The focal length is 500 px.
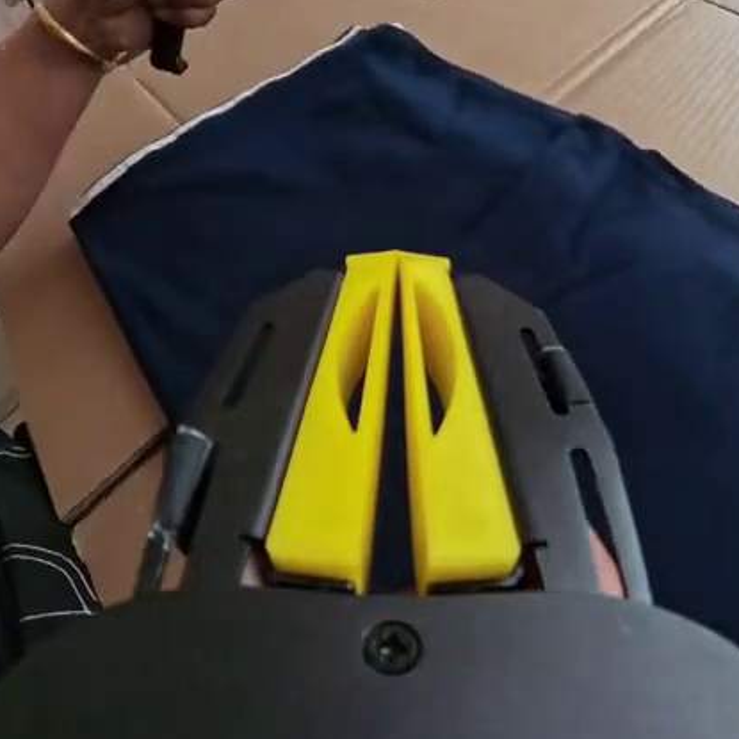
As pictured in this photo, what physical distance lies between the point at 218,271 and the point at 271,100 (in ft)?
0.908

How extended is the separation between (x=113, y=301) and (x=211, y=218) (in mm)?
149

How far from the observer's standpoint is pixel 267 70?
2.348 feet

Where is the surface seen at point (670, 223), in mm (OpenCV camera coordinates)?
(263, -118, 376)

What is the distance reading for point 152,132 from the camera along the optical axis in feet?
2.357

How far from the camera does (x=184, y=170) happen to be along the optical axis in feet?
1.941

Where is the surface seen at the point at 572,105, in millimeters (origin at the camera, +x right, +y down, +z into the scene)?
(251, -316, 525)

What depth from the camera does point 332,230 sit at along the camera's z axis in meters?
0.483

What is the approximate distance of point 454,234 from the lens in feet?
1.426

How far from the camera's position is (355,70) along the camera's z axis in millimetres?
572

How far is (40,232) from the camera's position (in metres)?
0.684

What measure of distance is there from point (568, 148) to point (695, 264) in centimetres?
16.6

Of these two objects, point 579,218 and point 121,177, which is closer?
point 579,218

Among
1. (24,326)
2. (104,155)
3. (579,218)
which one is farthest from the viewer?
(104,155)

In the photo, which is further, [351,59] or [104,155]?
[104,155]

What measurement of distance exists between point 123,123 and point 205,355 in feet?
1.889

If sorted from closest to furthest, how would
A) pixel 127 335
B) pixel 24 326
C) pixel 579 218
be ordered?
pixel 579 218, pixel 127 335, pixel 24 326

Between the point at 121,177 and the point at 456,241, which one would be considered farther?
the point at 121,177

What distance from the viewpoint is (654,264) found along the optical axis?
1.215 ft

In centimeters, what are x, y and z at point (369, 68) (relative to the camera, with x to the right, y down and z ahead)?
(-0.3, -38.1, 56.4)

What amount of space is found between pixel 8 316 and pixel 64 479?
1.009 feet

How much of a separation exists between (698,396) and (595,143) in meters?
0.263

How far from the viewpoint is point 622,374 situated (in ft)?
1.160
